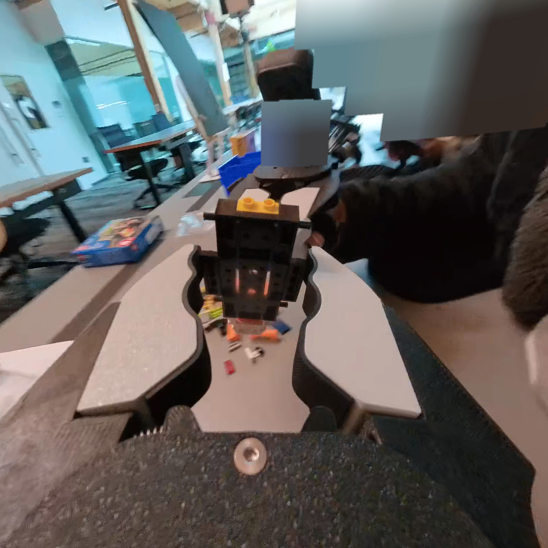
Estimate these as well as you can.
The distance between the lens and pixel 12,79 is 399.1 cm.
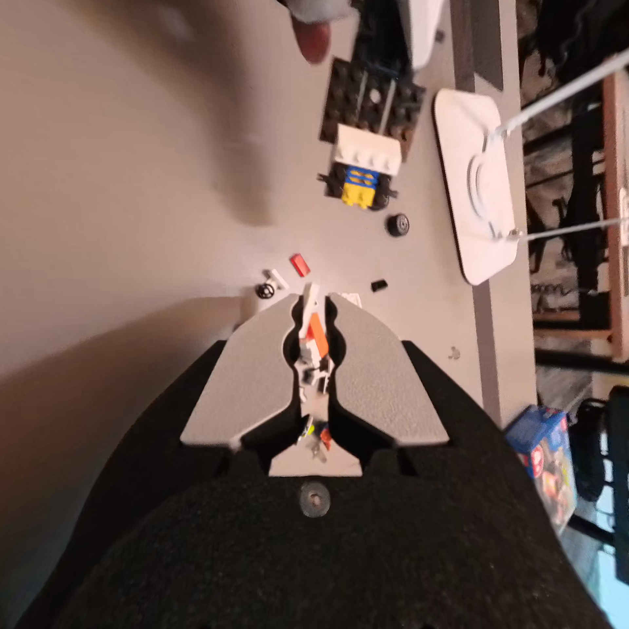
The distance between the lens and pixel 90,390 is 13.0 cm.
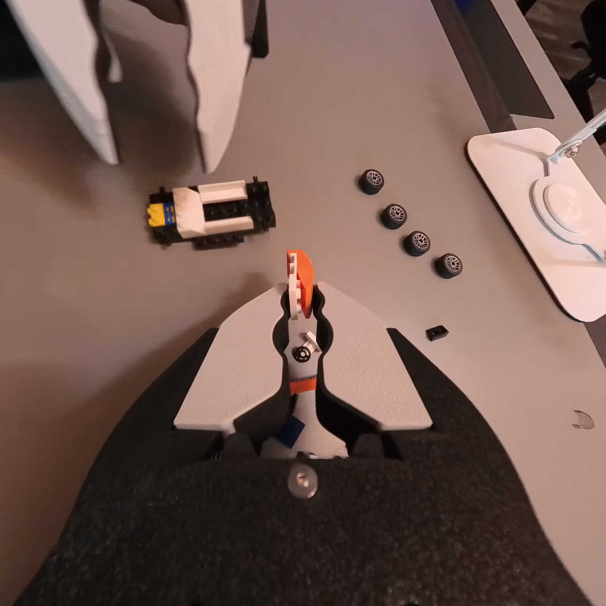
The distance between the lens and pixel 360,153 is 24.4 cm.
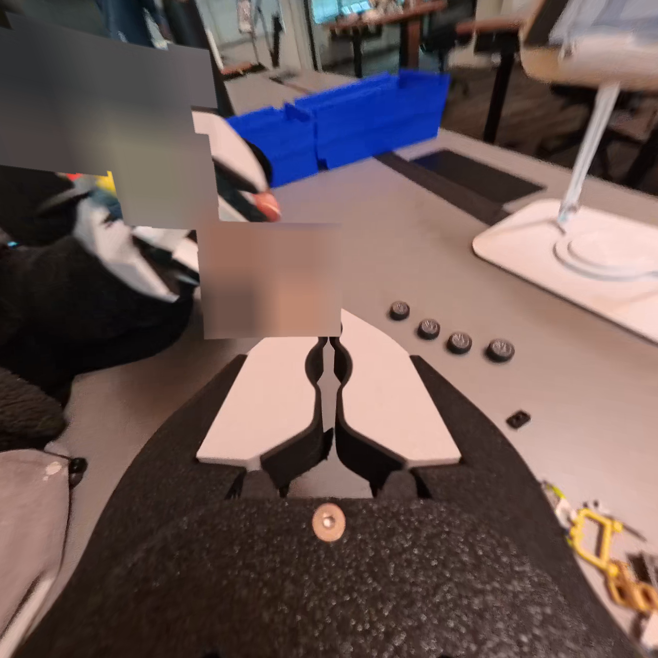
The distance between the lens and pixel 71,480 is 23.3 cm.
